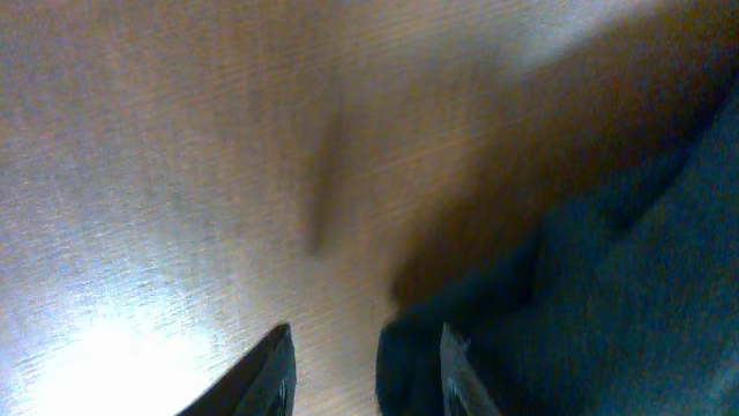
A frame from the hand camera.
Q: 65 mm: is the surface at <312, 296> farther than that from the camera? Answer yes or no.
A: yes
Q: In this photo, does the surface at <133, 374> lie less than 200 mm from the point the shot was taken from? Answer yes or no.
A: yes
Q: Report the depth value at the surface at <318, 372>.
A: ~128 mm
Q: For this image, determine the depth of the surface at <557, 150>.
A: ~121 mm
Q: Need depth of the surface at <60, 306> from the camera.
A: ~100 mm
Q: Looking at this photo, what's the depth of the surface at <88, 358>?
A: ~106 mm
